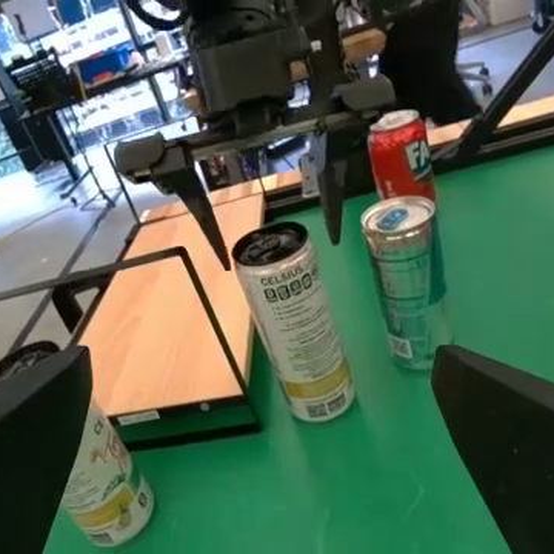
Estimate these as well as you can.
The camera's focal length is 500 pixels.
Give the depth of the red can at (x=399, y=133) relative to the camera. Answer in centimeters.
53.8 cm
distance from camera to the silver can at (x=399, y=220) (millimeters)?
358 mm
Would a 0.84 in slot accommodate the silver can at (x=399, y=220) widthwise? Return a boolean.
false
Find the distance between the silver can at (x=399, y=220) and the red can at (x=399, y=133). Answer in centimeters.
22.4 cm
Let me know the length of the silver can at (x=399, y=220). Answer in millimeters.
141 mm
